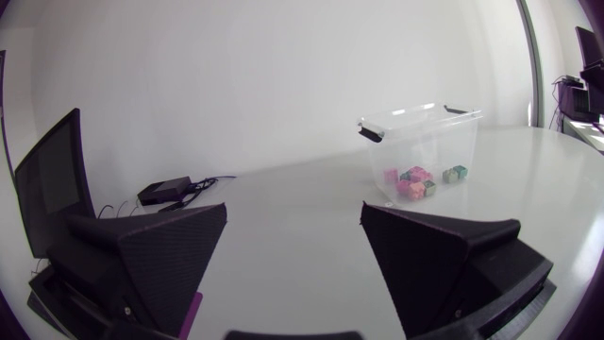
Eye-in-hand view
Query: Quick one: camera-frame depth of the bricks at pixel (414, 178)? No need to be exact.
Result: 38 centimetres
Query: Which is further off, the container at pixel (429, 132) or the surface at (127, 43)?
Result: the surface at (127, 43)
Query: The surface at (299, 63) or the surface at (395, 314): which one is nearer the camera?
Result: the surface at (395, 314)
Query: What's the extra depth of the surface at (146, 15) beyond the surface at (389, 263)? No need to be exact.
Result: 57 centimetres
